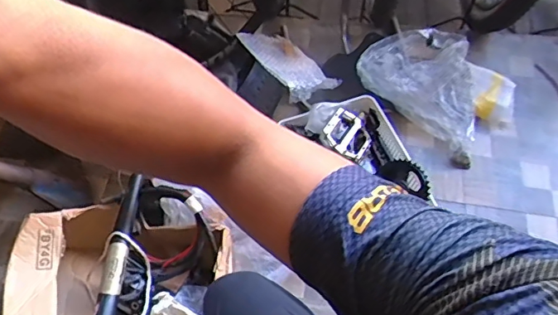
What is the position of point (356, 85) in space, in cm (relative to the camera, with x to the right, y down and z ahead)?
(17.6, -16.3, 111.4)

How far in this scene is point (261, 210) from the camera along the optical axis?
303 mm

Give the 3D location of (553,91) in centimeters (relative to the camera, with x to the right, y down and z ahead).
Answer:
(66.1, -15.9, 117.9)

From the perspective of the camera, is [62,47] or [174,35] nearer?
[62,47]

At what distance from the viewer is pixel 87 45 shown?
229mm

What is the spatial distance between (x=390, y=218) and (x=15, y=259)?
74.2cm

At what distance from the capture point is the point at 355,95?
110.2 centimetres

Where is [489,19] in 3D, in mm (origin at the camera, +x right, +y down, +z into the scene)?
(502, -328, 1165)

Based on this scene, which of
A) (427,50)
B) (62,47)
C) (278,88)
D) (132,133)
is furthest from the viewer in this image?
(427,50)

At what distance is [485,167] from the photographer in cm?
110.2

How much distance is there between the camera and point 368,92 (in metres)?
1.112

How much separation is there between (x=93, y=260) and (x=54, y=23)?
81.9cm

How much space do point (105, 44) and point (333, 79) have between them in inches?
35.62

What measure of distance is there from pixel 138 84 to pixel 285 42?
0.943 m

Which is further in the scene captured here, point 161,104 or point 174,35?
point 174,35

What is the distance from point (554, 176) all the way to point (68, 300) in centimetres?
104.4

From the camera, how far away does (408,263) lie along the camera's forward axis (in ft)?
0.888

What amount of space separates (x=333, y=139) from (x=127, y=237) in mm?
476

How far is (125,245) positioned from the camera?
2.781 ft

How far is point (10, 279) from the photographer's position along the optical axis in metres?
0.789

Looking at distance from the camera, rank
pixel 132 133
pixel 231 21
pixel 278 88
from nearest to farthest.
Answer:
pixel 132 133 → pixel 278 88 → pixel 231 21

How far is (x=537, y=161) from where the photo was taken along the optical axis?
1116mm

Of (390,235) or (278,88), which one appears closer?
(390,235)
